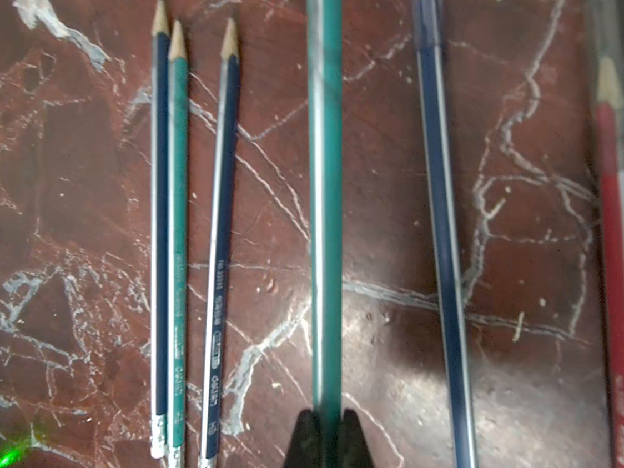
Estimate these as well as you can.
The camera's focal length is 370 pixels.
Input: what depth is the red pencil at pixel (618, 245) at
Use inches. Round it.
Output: About 4 in.
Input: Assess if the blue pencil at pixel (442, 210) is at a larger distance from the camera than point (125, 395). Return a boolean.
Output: false
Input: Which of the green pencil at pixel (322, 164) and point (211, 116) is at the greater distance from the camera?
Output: Point (211, 116).
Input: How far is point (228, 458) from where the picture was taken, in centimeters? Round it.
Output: Around 17 cm.
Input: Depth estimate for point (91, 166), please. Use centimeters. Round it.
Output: It's roughly 18 cm from the lens.
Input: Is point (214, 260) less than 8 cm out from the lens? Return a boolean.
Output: false
